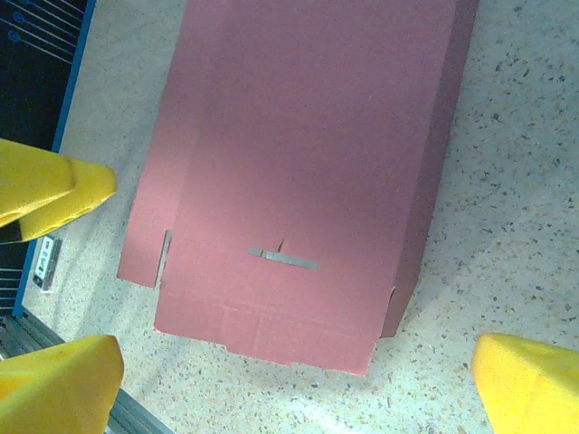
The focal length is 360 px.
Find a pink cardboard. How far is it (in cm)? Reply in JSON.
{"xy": [300, 136], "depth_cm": 19.3}
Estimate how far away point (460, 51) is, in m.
0.21
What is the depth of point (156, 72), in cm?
47.4
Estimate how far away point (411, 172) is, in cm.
18.7
